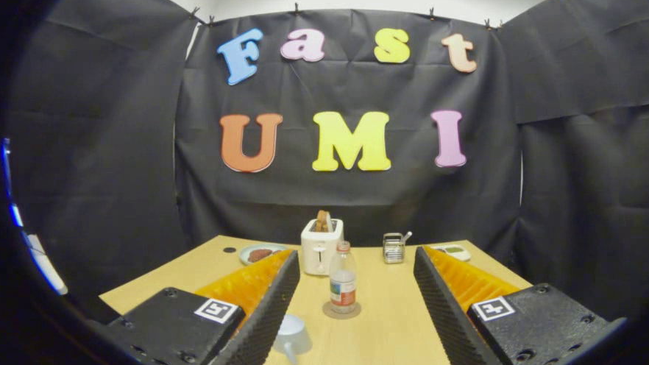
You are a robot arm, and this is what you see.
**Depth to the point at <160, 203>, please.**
103.6 centimeters

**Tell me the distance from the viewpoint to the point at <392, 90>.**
104.4 centimeters

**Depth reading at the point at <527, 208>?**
86.9 centimeters

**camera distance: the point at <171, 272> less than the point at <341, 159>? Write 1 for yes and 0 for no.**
1

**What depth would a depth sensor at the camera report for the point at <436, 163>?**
99.5 centimeters

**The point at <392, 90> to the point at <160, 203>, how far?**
134.2 centimeters

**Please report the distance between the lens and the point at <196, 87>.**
114.9 centimeters

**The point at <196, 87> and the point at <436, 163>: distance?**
136.0 centimeters

